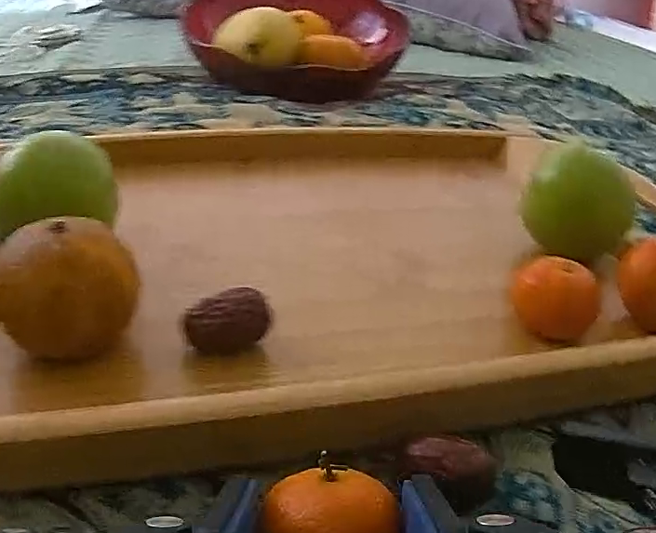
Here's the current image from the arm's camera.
Between point [406, 175] and the green apple located at [52, 185], the object deeper in the scene is point [406, 175].
Looking through the camera, the small stemmed mandarin located at [329, 532] is about 5 in away.
Compared with the wooden tray located at [246, 420], point [133, 232] is farther from the lens by 5 in.
The range from the camera to point [157, 446] is 7 in.
Of point [386, 54] and point [422, 293], the camera is closer to point [422, 293].
As the crow flies, the green apple located at [52, 185] to point [180, 184] is 5 in.
